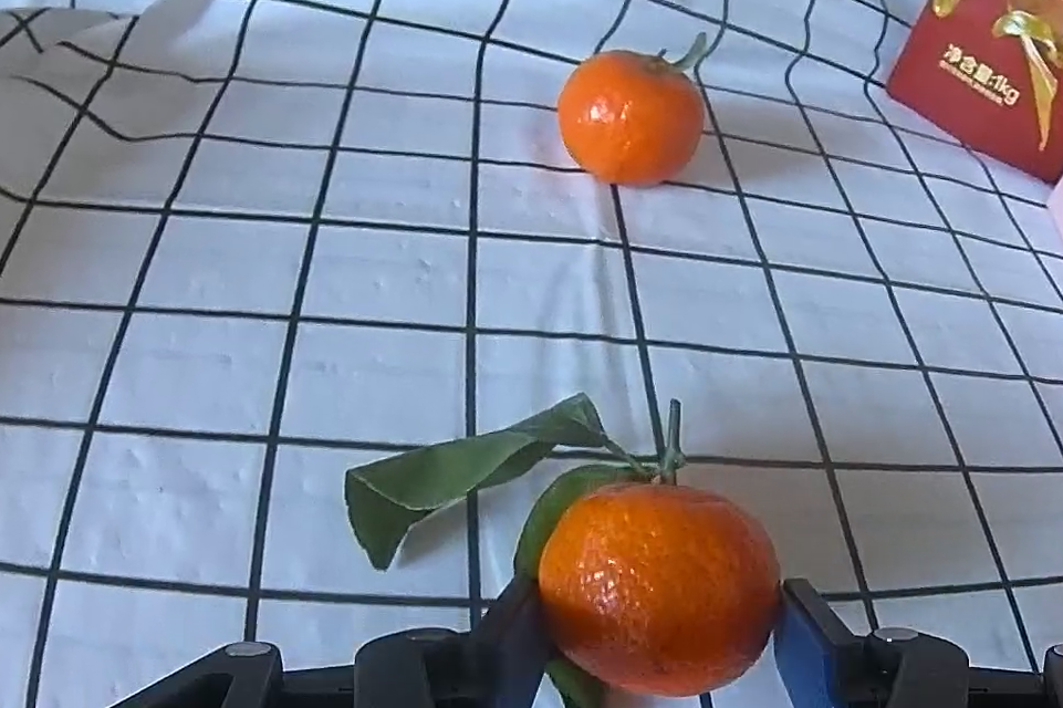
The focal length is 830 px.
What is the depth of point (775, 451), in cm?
21.8
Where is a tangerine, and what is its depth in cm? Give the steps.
Position in the image: (659, 604)
Edge pixels: (539, 590), (779, 590)
Size in the image = 779 - 539 = 240 px
Real size: about 4.0 cm
Distance from the camera = focal length * real size / size in the image = 830 * 4.0 / 240 = 13.8 cm
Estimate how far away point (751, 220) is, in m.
0.283
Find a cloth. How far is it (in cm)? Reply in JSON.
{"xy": [211, 289], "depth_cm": 19.9}
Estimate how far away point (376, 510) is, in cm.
17.3
